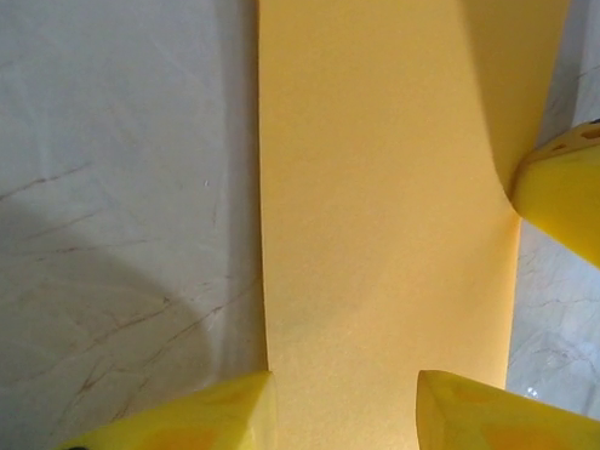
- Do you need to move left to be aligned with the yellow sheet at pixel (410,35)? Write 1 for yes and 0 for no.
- 0
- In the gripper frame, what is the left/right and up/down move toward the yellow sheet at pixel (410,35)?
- 0.013 metres right, 0.063 metres up.
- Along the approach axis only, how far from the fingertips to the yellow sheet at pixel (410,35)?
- 0.032 metres.
